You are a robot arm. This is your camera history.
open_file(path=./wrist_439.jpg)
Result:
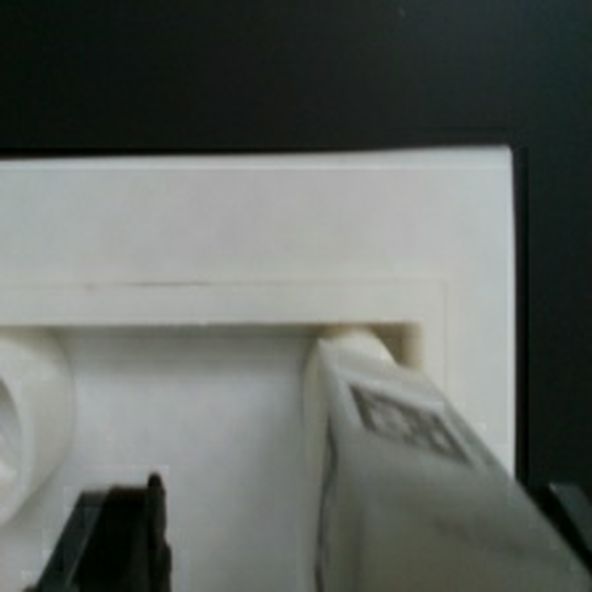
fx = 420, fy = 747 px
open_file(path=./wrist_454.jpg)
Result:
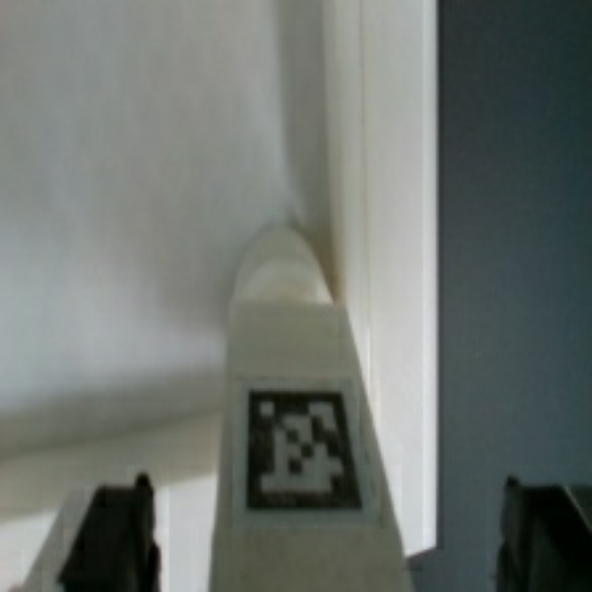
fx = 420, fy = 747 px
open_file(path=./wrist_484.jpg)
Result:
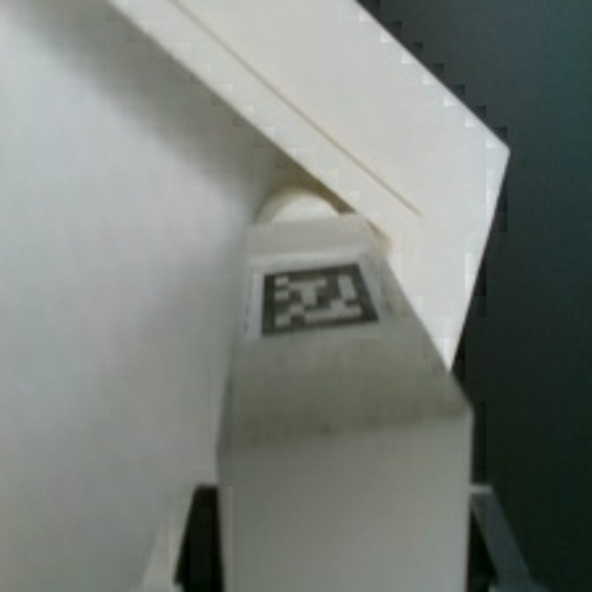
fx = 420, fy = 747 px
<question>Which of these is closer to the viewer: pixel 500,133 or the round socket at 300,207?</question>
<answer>the round socket at 300,207</answer>
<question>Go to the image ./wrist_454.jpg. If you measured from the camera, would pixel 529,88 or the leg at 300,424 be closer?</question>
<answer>the leg at 300,424</answer>
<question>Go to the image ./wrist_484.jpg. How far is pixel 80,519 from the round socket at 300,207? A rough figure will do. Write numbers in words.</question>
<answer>four inches</answer>
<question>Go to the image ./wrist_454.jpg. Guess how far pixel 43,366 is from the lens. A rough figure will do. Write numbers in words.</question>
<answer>six inches</answer>
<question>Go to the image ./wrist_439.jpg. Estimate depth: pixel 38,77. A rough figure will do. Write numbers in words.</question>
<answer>six inches</answer>
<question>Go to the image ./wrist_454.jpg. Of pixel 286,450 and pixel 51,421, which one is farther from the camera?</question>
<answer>pixel 51,421</answer>
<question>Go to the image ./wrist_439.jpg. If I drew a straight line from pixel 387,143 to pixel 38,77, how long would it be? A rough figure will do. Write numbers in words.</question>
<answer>five inches</answer>
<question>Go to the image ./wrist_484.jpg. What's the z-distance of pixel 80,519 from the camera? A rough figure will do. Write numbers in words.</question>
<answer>six inches</answer>
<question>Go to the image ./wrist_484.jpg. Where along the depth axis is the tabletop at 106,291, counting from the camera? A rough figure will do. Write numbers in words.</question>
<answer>five inches</answer>
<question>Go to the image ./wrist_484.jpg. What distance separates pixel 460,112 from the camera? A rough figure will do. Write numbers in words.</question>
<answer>five inches</answer>
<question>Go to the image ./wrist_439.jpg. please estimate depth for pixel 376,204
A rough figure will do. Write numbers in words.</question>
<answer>five inches</answer>
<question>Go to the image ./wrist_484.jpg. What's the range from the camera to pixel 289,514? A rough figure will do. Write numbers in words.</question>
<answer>two inches</answer>
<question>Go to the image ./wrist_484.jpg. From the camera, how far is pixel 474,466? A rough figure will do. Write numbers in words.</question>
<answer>six inches</answer>
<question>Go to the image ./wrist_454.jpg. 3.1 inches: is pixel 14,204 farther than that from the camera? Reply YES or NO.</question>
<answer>YES</answer>
